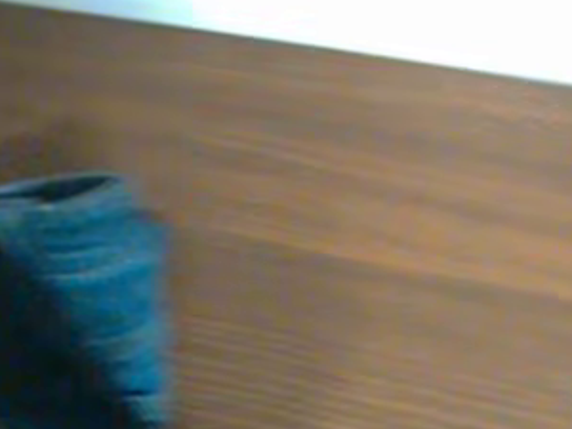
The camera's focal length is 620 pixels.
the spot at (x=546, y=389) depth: 33.5 centimetres
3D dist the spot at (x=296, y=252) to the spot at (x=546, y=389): 16.3 centimetres
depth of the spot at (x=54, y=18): 46.2 centimetres
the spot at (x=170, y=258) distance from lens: 38.3 centimetres
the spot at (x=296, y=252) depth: 37.8 centimetres
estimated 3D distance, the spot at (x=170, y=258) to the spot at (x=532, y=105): 25.5 centimetres
